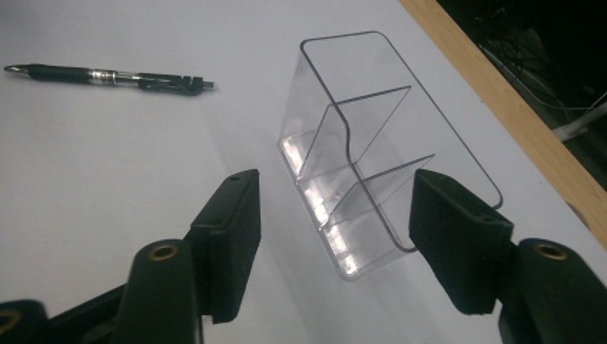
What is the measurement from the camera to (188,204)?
0.22 m

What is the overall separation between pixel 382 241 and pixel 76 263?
0.18 meters

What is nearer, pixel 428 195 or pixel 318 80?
pixel 428 195

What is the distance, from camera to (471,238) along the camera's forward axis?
71 mm

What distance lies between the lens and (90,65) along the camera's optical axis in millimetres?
257

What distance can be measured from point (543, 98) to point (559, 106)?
0.281ft

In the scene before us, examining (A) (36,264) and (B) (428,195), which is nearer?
(B) (428,195)

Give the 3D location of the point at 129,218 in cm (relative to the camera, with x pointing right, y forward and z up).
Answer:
(-11.7, 20.8, -3.1)

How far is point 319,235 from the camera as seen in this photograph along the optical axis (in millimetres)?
234

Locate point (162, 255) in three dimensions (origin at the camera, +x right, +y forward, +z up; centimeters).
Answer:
(-2.9, 6.5, -1.7)

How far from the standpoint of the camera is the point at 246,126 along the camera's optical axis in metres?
0.27

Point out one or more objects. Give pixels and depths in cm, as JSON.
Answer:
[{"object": "organizer", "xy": [372, 144], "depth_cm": 22.4}]

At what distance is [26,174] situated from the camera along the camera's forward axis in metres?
0.20

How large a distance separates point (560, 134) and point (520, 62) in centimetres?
49.6

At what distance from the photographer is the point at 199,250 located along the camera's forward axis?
0.07m

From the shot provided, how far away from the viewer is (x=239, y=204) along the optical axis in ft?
0.26

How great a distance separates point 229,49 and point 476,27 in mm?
1627

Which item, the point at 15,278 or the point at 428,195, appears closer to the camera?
the point at 428,195
